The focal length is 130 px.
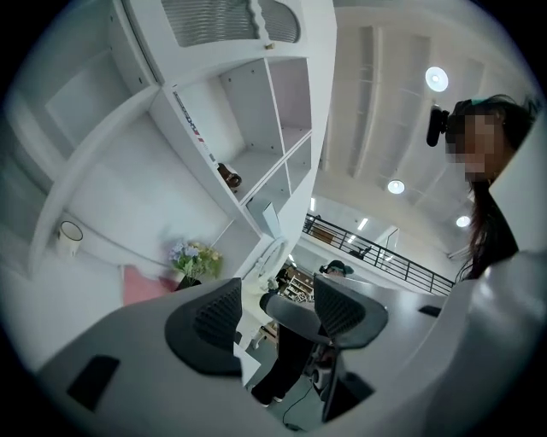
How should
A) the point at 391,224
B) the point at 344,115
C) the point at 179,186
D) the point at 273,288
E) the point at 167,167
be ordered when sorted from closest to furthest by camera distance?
the point at 167,167, the point at 179,186, the point at 273,288, the point at 344,115, the point at 391,224

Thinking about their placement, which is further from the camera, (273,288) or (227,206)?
(273,288)

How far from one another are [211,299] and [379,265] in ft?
19.042

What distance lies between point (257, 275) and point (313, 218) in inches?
175.40

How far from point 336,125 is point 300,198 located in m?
4.282

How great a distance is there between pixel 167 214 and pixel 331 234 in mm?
5178

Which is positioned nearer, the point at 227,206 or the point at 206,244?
the point at 227,206

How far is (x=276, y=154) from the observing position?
57.6cm

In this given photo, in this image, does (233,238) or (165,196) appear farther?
(233,238)

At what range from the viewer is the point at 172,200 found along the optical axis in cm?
45.3

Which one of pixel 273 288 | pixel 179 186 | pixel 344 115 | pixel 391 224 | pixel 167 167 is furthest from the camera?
pixel 391 224

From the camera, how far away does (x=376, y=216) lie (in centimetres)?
490.9

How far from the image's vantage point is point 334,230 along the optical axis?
496.8 cm

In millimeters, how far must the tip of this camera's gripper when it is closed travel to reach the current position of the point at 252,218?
462

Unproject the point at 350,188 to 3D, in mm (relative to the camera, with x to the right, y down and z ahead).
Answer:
(3483, -1314, 5350)

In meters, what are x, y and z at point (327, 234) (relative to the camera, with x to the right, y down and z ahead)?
(2.067, 0.688, 4.804)

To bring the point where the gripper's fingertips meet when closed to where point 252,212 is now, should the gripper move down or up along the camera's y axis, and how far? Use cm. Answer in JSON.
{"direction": "up", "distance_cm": 7.2}

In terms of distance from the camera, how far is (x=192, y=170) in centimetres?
43.5

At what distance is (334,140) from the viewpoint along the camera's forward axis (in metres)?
4.443

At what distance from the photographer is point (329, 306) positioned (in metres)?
0.072

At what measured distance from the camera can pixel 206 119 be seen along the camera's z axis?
419 mm

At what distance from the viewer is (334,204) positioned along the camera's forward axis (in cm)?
586.8

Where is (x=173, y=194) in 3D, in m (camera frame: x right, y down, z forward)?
(-0.419, -0.093, 0.448)

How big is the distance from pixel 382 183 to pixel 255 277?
5984mm

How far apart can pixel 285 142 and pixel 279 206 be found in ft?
1.181

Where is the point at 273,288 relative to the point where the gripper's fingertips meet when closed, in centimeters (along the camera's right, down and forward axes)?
(-3.6, 109.6, 178.0)

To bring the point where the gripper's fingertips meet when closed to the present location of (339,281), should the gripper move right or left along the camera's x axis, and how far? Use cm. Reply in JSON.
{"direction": "right", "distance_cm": 3.4}
